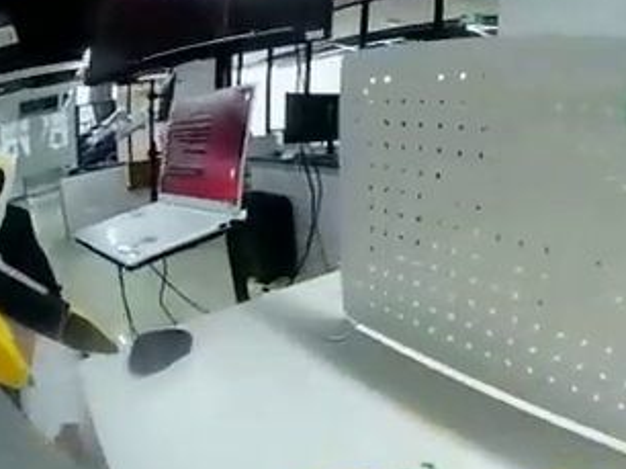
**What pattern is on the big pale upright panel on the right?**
Rows of small holes

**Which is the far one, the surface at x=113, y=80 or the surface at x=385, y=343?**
the surface at x=113, y=80

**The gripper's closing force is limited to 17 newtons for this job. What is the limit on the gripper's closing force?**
The gripper's closing force is limited to 17 newtons.

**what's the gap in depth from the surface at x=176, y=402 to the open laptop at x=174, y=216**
0.413 metres

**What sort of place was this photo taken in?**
It was taken indoors, in what looks like an office or lab workspace.

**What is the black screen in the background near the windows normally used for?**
It is normally used for displaying images and text from a computer.

